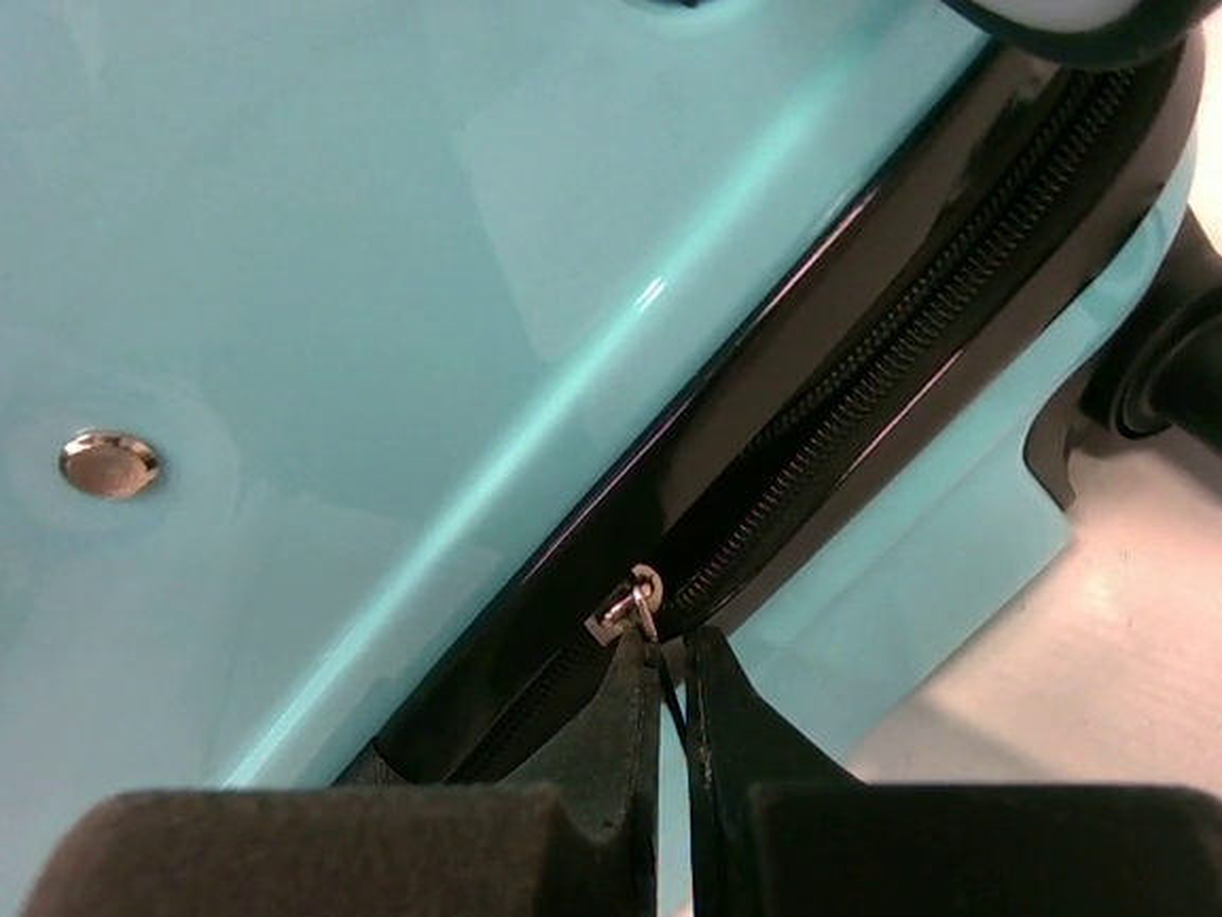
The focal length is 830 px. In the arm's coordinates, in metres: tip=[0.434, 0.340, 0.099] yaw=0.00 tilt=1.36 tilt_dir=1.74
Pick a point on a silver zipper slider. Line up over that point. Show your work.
Silver zipper slider: pixel (632, 604)
Spot straight below the gripper: (672, 634)
Offset right in the image ≈ 0.002 m
Offset up in the image ≈ 0.002 m
Image right, in the arm's axes = (cos(yaw), sin(yaw)) = (cos(0.00), sin(0.00)) = (1.000, 0.000)
Image up, in the arm's axes = (-sin(yaw), cos(yaw)) = (0.000, 1.000)
Move = offset right × image right + offset up × image up = 0.002 × (1.000, 0.000) + 0.002 × (0.000, 1.000) = (0.002, 0.002) m
Goal = tip + move = (0.434, 0.340) + (0.002, 0.002) = (0.436, 0.342) m
Length of the move = √(0.002² + 0.002²) = 0.003 m
Lined up before the move (within 0.02 m)? 0.003 < 0.02, so yes
